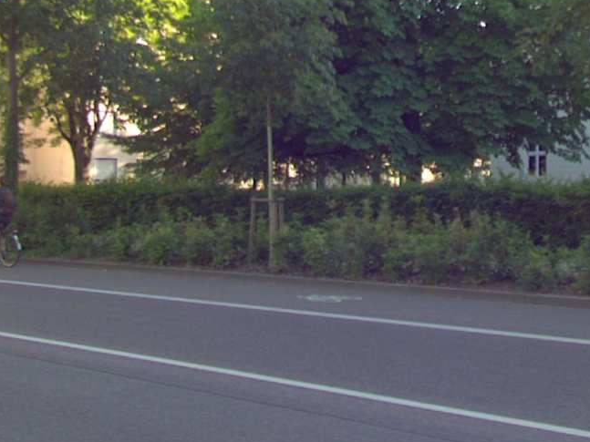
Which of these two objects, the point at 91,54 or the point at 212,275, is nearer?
the point at 212,275

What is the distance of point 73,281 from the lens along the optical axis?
1665cm

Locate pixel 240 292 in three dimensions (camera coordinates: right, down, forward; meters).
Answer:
(-0.82, 1.08, 14.25)

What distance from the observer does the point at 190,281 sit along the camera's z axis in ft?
55.0

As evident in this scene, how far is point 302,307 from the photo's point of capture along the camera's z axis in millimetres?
12069

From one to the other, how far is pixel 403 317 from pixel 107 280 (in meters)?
7.40

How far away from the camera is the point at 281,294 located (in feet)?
46.1

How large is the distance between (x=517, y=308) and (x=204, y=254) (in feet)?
24.3

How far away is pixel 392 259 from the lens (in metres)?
14.5

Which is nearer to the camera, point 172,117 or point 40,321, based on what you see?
point 40,321

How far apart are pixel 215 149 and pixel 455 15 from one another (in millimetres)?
7766

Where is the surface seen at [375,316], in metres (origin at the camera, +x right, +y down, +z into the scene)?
(0.99, 1.12, 11.05)

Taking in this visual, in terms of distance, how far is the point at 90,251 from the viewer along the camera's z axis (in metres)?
21.8

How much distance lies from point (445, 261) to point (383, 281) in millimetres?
1177

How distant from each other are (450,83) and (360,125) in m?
3.05

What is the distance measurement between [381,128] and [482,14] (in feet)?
13.5

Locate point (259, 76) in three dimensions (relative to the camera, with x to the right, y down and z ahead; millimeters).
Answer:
(-686, -2817, 18041)

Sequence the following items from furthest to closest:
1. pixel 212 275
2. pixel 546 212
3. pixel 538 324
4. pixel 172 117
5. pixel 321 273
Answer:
pixel 172 117 > pixel 546 212 > pixel 212 275 > pixel 321 273 > pixel 538 324

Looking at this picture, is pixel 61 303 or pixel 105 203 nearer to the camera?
pixel 61 303

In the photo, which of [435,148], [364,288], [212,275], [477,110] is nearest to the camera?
[364,288]

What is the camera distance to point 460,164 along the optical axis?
24.7m

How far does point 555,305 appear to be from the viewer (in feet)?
40.3

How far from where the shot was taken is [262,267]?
56.8 ft
